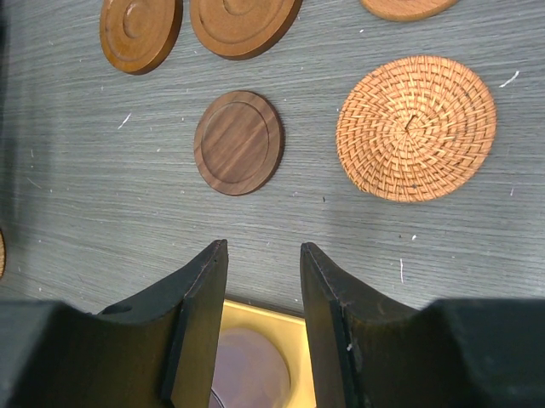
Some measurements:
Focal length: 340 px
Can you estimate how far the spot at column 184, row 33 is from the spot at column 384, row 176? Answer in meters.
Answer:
0.234 m
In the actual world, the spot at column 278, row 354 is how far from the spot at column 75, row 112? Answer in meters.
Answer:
0.362 m
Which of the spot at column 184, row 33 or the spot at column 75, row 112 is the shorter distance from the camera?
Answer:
the spot at column 184, row 33
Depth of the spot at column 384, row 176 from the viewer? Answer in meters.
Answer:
0.230 m
